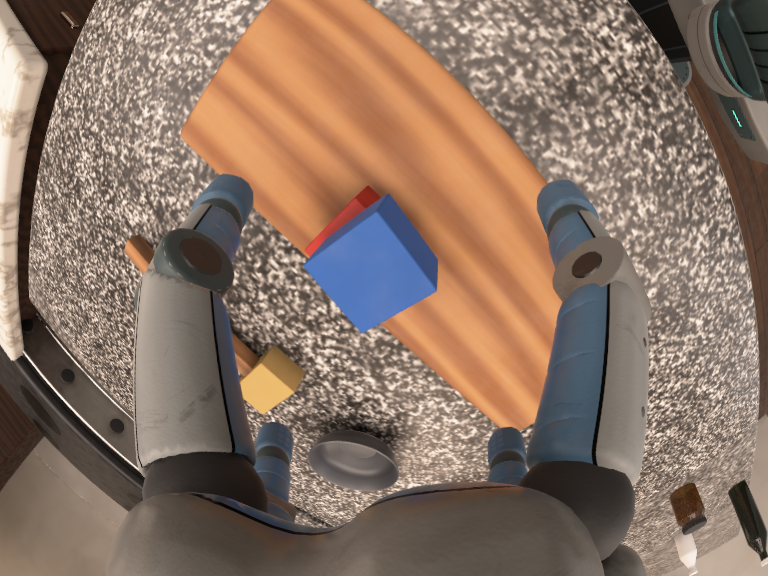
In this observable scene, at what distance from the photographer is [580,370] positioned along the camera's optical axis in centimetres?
5.4

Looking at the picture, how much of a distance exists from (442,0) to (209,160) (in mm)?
291

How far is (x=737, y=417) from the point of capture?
15.95 inches

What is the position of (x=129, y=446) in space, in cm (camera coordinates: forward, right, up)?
(88.0, -88.6, -55.2)

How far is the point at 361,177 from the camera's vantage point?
317 mm

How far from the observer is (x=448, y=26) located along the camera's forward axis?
9.87 inches

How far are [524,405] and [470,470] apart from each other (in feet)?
0.66

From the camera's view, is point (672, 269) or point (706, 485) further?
point (706, 485)

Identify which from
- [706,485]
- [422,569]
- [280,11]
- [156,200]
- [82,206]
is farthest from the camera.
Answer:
[706,485]

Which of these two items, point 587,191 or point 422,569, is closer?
point 422,569

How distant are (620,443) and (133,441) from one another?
1361 millimetres

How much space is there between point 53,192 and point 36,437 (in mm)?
2945

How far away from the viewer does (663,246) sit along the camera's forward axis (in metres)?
0.31

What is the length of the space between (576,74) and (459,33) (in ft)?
0.39

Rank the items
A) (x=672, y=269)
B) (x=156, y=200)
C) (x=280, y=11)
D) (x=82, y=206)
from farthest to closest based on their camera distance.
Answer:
(x=82, y=206)
(x=156, y=200)
(x=672, y=269)
(x=280, y=11)

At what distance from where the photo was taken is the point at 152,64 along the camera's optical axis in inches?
11.54

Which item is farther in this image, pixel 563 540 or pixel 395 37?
pixel 395 37

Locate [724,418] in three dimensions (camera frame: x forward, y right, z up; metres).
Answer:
(0.410, 0.681, -0.261)

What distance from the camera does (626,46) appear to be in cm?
22.0

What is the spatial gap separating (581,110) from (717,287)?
1.032 feet

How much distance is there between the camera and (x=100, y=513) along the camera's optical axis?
1.89 meters

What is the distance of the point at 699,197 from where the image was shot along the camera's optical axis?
0.27 m

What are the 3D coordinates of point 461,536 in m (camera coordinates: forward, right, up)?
(0.025, 0.007, -0.023)
